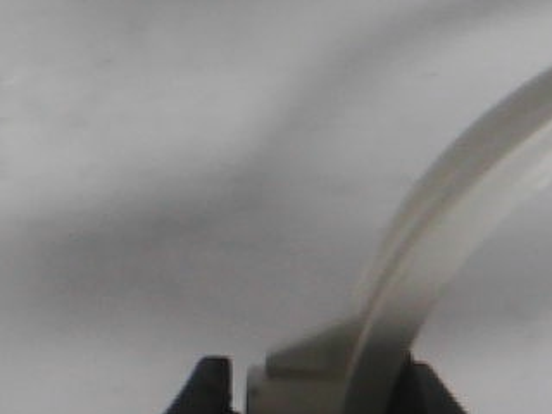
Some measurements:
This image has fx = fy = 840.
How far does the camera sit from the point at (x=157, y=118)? 0.188 meters.
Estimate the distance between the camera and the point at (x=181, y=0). 0.183 meters.
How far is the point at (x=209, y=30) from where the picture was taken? 0.184 meters.
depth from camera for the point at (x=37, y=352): 0.198 meters.
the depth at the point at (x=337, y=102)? 0.190 meters.
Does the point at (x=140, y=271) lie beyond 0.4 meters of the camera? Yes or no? No.
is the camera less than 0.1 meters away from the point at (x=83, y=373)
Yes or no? No.
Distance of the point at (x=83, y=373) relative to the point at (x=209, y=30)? 0.084 meters.
